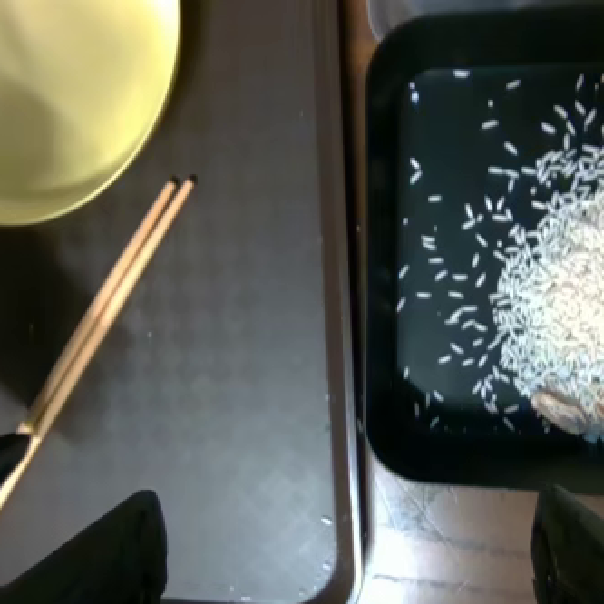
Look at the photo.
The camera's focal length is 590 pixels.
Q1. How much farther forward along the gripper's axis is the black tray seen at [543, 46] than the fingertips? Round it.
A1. ~20 cm

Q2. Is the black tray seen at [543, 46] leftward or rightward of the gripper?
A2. Right

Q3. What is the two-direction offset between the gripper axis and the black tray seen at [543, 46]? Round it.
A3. 8 cm to the right; 8 cm up

